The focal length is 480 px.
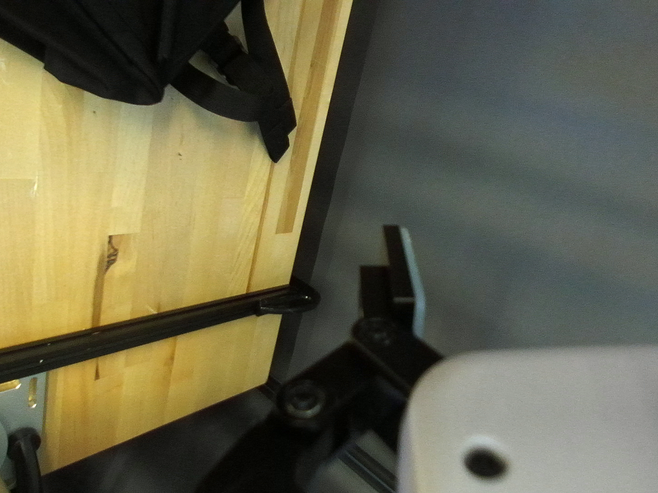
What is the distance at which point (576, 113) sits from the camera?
0.527 metres

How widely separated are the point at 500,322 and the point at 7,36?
0.551 meters

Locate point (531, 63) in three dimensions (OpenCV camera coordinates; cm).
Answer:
(23.9, -21.6, 55.4)

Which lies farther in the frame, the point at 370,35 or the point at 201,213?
the point at 370,35

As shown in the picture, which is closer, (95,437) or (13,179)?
(13,179)

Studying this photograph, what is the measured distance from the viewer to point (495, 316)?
59.5cm

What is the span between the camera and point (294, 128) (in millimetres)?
505

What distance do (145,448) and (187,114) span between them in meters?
0.395

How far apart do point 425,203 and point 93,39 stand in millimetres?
454

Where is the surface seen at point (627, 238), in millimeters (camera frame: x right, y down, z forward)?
(320, -8, 502)

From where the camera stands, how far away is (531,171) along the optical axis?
1.834 feet

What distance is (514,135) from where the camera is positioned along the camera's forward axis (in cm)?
57.0

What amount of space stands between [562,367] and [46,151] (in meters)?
0.389

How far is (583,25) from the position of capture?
519 mm

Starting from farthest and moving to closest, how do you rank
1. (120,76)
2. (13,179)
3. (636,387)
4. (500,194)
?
1. (500,194)
2. (13,179)
3. (120,76)
4. (636,387)

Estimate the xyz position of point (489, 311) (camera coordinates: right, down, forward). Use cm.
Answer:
(20.3, 8.2, 59.8)

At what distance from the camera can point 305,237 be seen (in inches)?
29.26

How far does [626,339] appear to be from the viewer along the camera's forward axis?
507 mm

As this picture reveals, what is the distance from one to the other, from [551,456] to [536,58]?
0.583 meters

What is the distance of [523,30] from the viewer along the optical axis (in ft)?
1.828

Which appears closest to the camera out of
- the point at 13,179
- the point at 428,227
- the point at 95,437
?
the point at 13,179

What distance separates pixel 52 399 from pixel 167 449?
0.662 ft

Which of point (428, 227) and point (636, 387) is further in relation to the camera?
point (428, 227)
